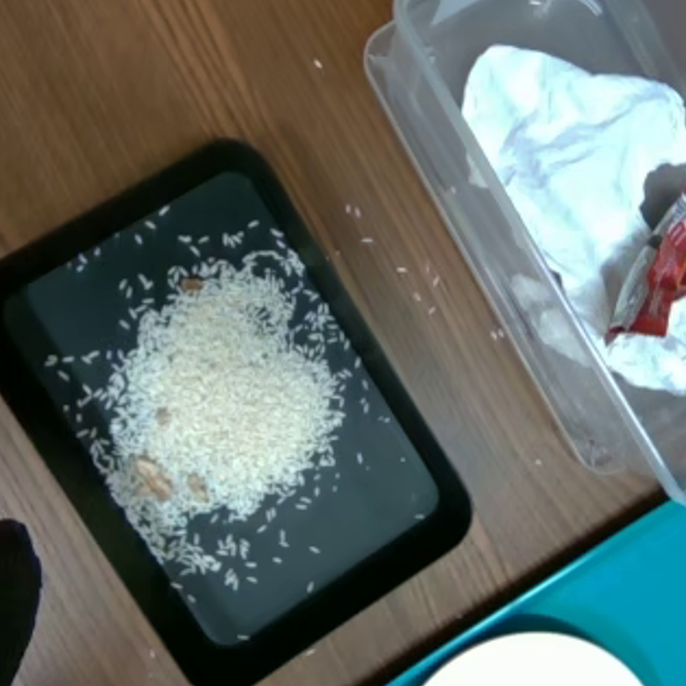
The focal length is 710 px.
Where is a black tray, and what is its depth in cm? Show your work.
Location: (44, 301)
Endpoints: (91, 212), (350, 615)
Size in the image = sqrt((350 - 91)^2 + (615 - 212)^2) = 479 px
Actual size ≈ 28.8 cm
Depth = focal length * actual size / size in the image = 710 * 28.8 / 479 = 42.7 cm
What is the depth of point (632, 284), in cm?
43.3
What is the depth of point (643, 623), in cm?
46.9
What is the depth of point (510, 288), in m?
0.446
